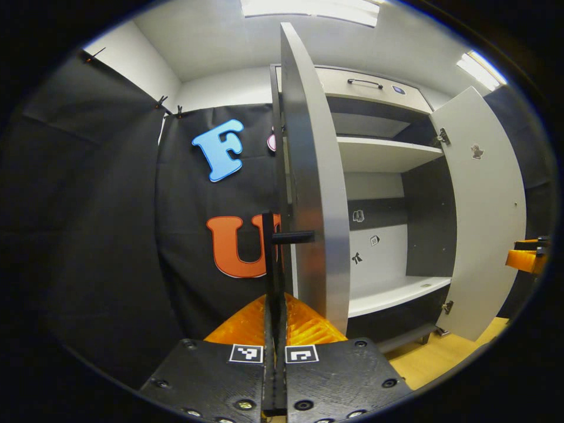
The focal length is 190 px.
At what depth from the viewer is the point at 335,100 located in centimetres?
38.5

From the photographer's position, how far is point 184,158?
29.67 inches

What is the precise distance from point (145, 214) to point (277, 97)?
628 millimetres

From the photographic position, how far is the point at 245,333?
0.261 feet

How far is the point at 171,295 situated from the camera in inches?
24.05

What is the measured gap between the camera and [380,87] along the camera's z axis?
36.4 cm

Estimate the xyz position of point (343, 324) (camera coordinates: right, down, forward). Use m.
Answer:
(0.041, 0.085, 0.098)

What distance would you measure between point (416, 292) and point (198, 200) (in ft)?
2.80

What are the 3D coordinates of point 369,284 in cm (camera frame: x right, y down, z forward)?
(32.9, 30.9, 60.6)

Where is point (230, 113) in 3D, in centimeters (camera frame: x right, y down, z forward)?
(-27.3, -59.0, 83.9)

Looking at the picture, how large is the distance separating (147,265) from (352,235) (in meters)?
0.75

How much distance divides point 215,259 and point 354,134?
2.504 feet

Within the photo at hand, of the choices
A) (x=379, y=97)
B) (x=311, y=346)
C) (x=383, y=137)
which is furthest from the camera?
(x=383, y=137)

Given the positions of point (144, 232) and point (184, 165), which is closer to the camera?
point (144, 232)

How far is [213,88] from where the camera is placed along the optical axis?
97.5 cm

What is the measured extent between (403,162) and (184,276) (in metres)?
0.92

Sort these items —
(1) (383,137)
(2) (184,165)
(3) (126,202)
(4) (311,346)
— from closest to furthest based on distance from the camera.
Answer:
(4) (311,346)
(3) (126,202)
(1) (383,137)
(2) (184,165)

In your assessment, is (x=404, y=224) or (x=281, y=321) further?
(x=404, y=224)

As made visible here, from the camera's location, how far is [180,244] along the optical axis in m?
0.67

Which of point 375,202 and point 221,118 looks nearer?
point 375,202

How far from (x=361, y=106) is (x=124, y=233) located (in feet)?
2.77

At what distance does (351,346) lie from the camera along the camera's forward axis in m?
0.06

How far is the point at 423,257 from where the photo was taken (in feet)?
1.67
